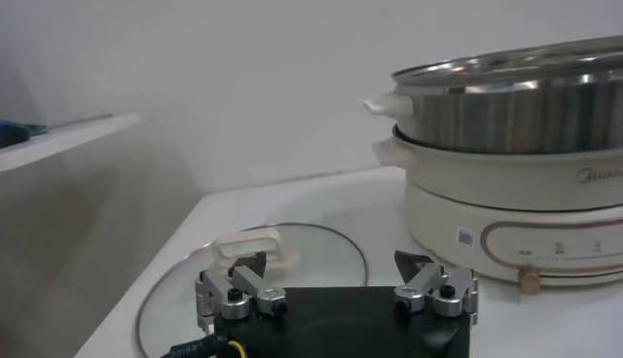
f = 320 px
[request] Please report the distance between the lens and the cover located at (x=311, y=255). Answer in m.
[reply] about 0.444 metres
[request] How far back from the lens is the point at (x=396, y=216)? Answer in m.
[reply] about 0.513 metres
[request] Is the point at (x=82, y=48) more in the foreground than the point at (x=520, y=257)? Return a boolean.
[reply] false
